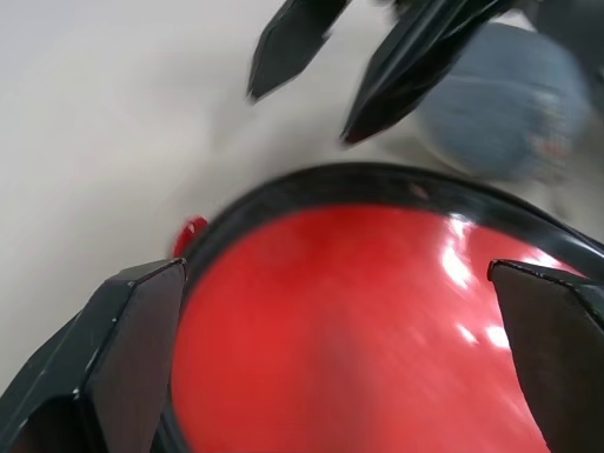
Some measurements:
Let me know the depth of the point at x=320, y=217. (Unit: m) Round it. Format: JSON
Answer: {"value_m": 0.22}
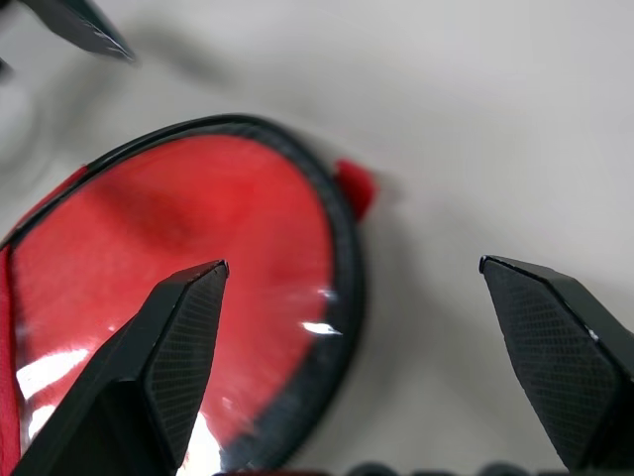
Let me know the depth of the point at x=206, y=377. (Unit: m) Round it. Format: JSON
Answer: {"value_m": 0.09}
